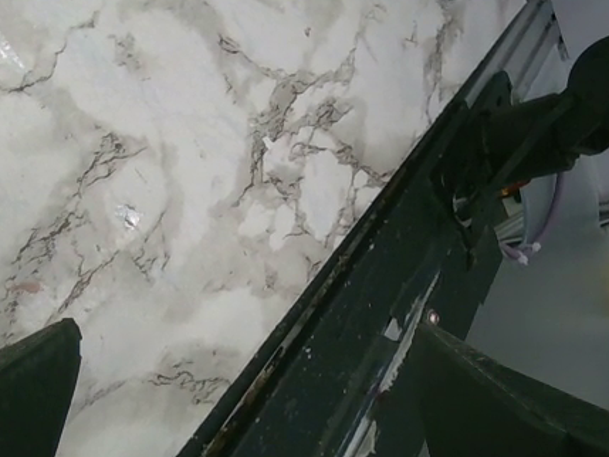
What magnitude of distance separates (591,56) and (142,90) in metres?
0.327

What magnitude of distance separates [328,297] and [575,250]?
455 mm

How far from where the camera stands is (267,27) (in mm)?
302

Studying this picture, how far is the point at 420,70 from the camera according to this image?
431mm

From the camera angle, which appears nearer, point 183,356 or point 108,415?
point 108,415

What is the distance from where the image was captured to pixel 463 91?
49.2 cm

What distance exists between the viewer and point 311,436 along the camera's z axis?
280 mm

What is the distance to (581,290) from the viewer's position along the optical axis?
0.654m

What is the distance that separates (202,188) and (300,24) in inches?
5.12

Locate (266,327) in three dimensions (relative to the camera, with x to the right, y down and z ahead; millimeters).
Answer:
(-19, 48, 267)

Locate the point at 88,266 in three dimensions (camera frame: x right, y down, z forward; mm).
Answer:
(-80, 14, 202)

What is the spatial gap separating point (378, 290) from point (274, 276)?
0.303 ft

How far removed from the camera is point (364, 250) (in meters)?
0.343

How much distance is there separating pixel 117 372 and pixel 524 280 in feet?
1.375

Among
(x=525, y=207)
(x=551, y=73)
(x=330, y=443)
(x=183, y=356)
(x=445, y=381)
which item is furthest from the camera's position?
(x=551, y=73)

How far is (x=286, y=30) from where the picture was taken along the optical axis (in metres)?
0.315

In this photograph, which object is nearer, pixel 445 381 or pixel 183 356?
pixel 445 381

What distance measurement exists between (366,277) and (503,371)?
230 mm

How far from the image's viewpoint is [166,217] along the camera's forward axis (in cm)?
23.2

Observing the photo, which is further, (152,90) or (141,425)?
(152,90)

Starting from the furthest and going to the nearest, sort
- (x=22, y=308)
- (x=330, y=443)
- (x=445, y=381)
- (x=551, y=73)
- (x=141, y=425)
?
(x=551, y=73), (x=330, y=443), (x=141, y=425), (x=22, y=308), (x=445, y=381)

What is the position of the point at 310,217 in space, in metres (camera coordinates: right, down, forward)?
(0.003, -0.005, 0.305)

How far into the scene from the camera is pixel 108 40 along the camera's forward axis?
0.225 m
